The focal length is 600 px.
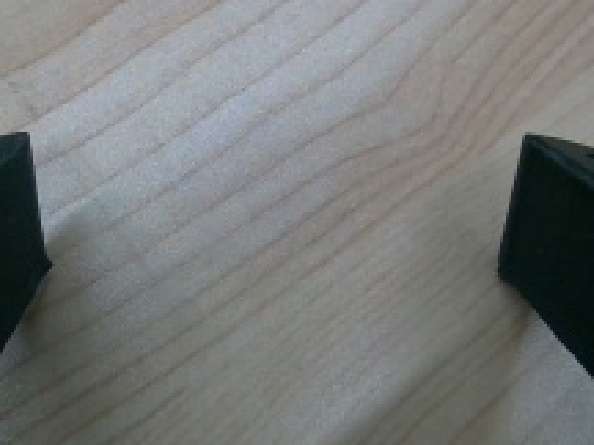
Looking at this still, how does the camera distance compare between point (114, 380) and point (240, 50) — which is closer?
point (114, 380)

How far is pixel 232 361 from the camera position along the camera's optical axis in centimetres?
9.9

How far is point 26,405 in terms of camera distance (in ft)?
0.305

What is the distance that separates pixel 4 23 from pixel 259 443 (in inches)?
3.78

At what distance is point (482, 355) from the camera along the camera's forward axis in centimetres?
10.5

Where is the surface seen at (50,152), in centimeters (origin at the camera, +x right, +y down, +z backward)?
(-4.7, -1.3, -10.8)

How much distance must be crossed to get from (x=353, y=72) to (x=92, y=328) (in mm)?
71

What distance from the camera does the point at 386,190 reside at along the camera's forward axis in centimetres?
11.4

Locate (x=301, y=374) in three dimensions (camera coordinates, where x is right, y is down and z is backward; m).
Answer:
(0.000, 0.025, -0.100)

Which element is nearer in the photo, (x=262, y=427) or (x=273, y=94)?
(x=262, y=427)

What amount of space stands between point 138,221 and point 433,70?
0.067m

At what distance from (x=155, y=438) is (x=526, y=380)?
6.1 cm

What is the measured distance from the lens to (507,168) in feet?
0.388

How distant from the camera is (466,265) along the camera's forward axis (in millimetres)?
110

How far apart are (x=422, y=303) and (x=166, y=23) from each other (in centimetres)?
7.5

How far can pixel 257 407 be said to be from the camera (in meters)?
0.097

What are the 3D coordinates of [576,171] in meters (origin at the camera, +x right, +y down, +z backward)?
(0.038, -0.007, -0.086)

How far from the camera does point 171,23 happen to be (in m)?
0.121

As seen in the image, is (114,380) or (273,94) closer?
(114,380)

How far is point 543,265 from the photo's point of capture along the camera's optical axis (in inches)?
3.65

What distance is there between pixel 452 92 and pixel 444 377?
2.22 inches
